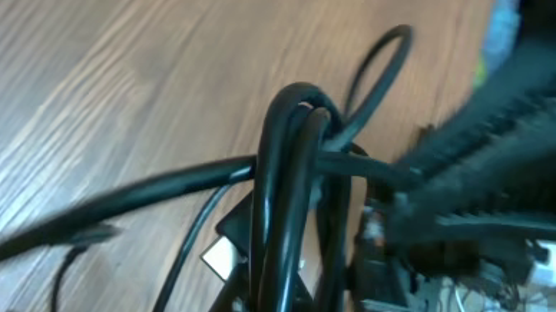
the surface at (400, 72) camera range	59.8 centimetres
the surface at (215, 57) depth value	49.3 centimetres
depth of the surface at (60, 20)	43.4 centimetres
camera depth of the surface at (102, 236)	40.6 centimetres
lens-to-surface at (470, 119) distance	13.2 centimetres
